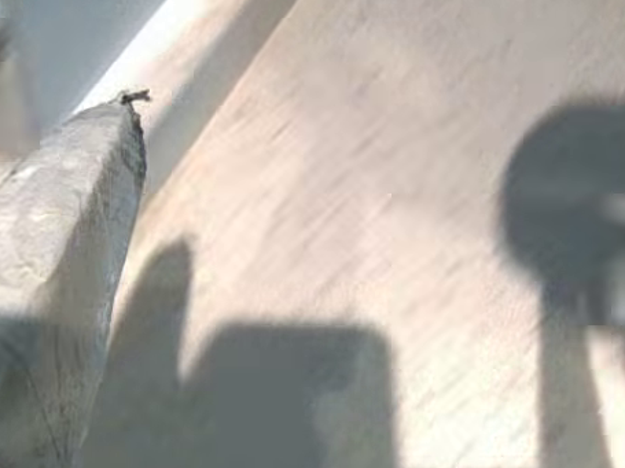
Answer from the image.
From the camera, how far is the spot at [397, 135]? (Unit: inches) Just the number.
9.9
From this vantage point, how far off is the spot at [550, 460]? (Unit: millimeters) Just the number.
222
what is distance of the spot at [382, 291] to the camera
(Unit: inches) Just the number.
9.1
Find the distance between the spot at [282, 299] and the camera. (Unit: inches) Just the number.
8.9
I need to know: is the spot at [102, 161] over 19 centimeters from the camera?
No.
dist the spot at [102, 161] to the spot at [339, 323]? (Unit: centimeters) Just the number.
12.5
